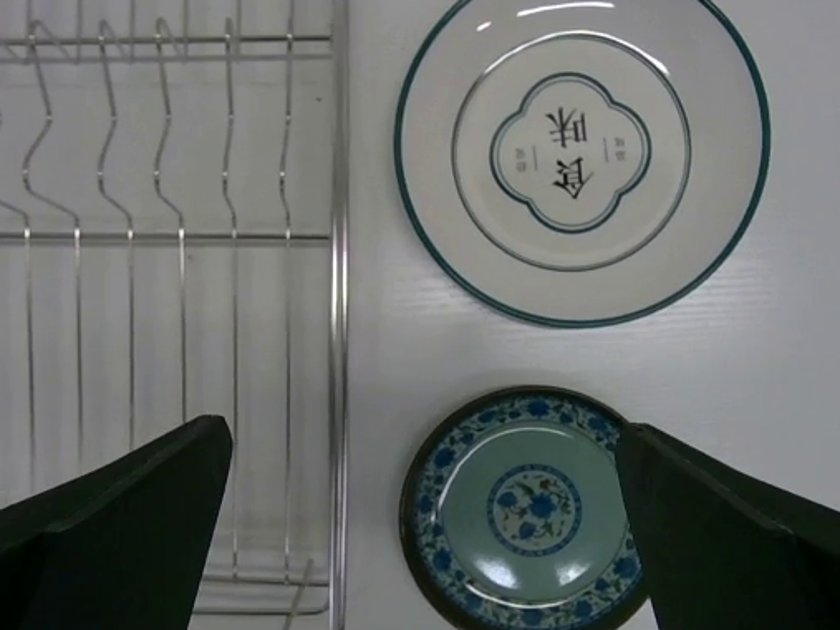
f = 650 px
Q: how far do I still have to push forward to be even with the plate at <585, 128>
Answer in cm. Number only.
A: 25
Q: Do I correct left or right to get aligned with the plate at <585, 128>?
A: right
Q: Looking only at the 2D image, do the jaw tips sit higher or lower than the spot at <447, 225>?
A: lower
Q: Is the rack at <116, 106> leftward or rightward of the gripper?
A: left
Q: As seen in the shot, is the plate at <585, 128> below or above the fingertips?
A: above
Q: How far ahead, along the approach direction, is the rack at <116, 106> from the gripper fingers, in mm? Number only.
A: 275
